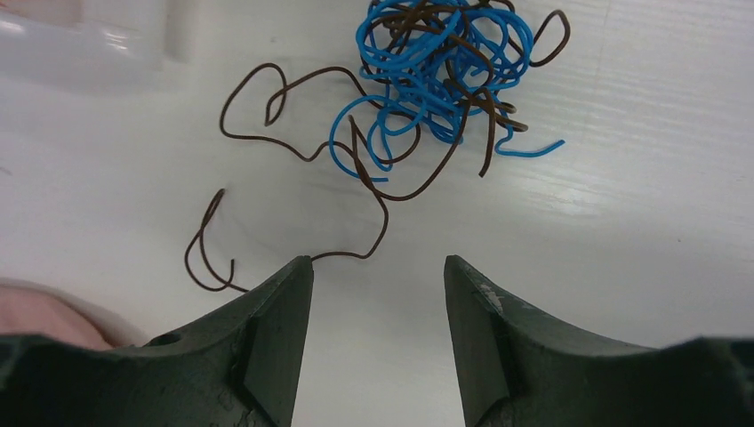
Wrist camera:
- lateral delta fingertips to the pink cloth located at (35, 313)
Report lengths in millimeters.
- left: 226 millimeters
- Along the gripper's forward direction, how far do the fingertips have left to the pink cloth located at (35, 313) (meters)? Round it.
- 0.03 meters
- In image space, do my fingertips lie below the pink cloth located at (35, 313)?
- no
